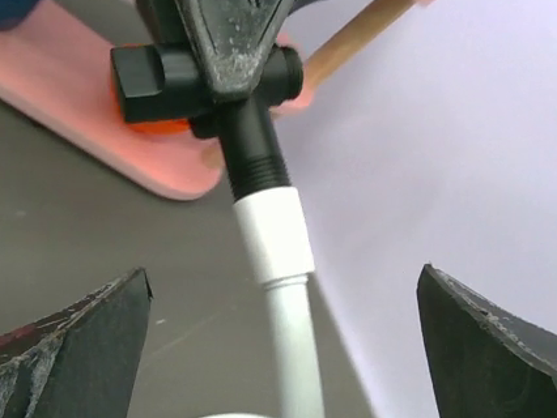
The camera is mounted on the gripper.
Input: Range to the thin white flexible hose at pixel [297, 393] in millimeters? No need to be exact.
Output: 155
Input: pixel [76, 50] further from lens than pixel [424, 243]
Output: No
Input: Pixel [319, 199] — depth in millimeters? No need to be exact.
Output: 805
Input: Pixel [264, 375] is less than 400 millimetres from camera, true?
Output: No
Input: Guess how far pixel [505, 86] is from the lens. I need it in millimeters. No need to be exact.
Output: 654
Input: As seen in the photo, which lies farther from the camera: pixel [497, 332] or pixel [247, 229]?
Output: pixel [247, 229]
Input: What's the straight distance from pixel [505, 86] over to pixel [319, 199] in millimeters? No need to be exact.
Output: 310
